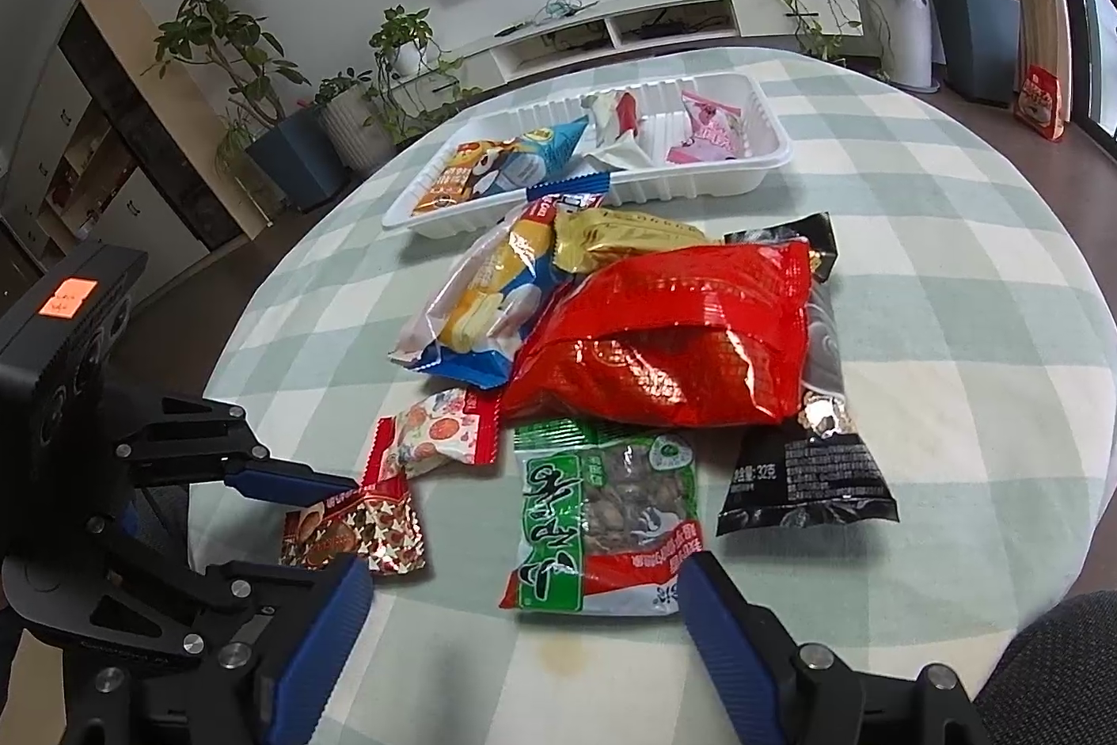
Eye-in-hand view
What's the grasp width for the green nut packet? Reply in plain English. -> In reality, the green nut packet is 2.2 inches wide.
